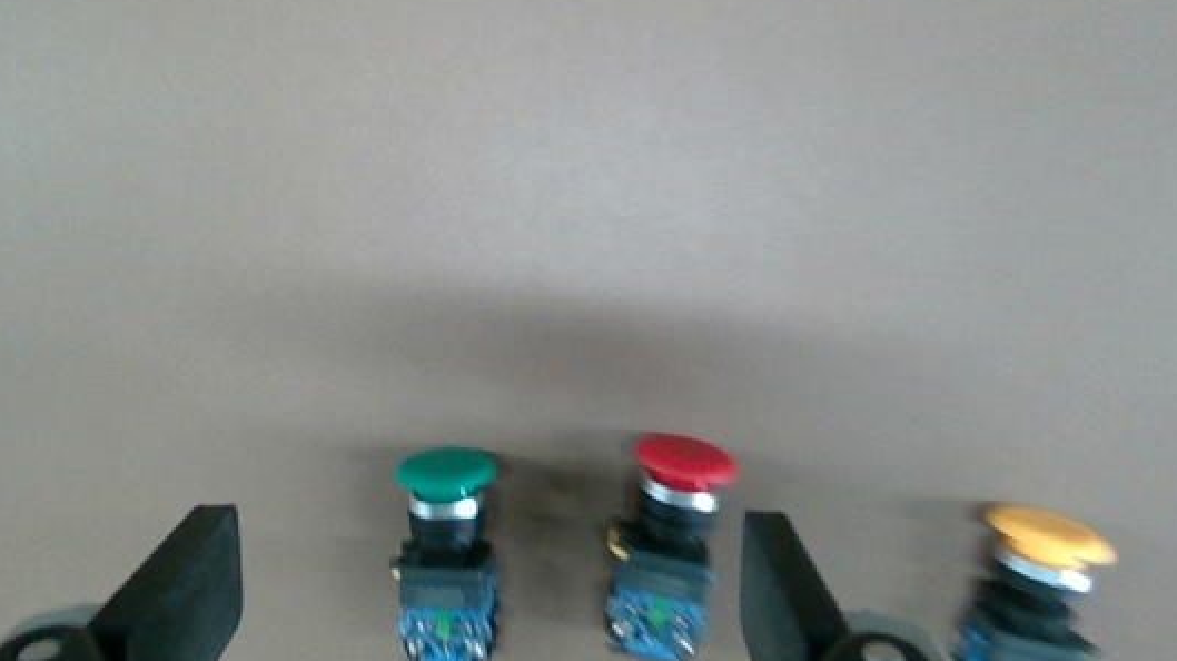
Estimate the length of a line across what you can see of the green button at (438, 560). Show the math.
Physical size ≈ 3.9 cm
Edge pixels: (392, 561), (494, 560)
Size in pixels = √((494 - 392)² + (561 - 560)²) = 102 px
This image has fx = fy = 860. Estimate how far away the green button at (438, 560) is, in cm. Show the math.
Distance from the camera = focal length × physical size / size in pixels = 860 × 3.9 / 102 = 32.9 cm
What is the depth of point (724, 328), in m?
0.345
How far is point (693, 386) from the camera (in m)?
0.345
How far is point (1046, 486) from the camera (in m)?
0.334
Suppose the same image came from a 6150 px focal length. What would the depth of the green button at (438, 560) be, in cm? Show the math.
Distance from the camera = focal length × physical size / size in pixels = 6150 × 3.9 / 102 = 235.1 cm
